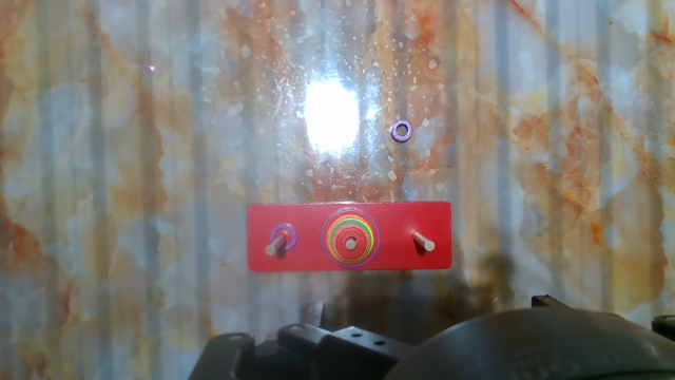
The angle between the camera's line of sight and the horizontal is 88°.
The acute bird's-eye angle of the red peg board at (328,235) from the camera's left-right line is 1°.
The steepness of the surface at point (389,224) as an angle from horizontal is 5°.
